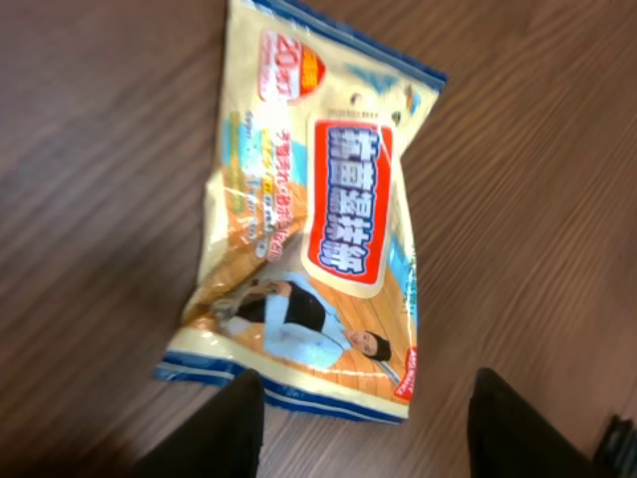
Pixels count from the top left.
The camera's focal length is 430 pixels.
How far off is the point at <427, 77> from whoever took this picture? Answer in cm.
26.7 cm
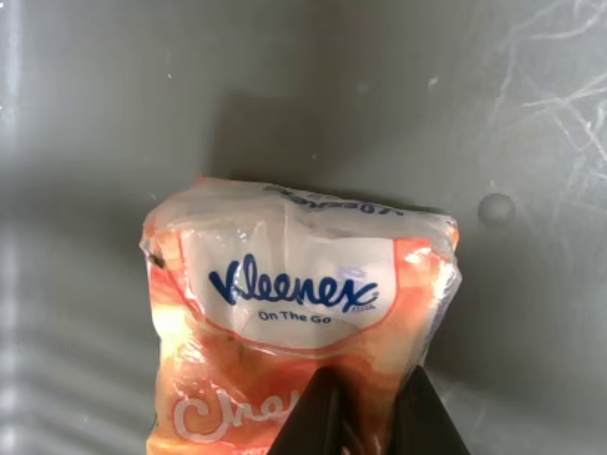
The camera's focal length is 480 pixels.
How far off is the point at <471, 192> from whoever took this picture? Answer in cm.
9.0 cm
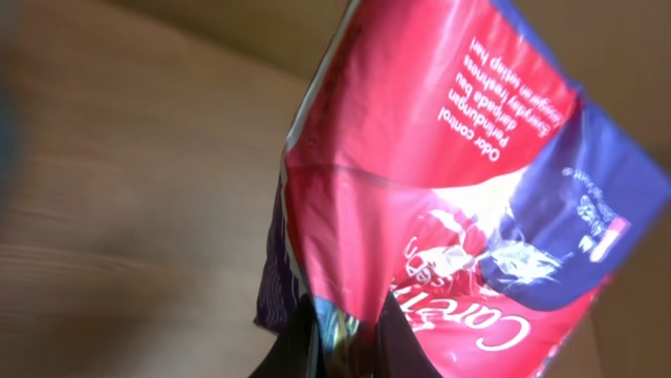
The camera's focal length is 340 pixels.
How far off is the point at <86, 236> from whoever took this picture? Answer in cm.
42.8 cm
